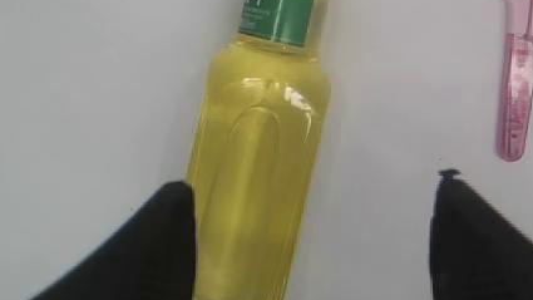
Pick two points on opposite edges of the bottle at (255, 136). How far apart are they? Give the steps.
Actual span ≈ 5.8 cm
Opposite edges: (197, 124), (319, 150)
Span in the image = √((319 - 197)² + (150 - 124)²) = 125 px
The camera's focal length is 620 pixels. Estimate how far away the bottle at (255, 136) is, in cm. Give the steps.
Depth = focal length · actual span / span in the image = 620 · 5.8 / 125 = 28.8 cm
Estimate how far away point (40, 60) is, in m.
0.325
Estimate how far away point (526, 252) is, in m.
0.091
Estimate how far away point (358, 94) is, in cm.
33.4
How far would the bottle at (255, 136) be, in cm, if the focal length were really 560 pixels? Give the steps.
Depth = focal length · actual span / span in the image = 560 · 5.8 / 125 = 26.0 cm
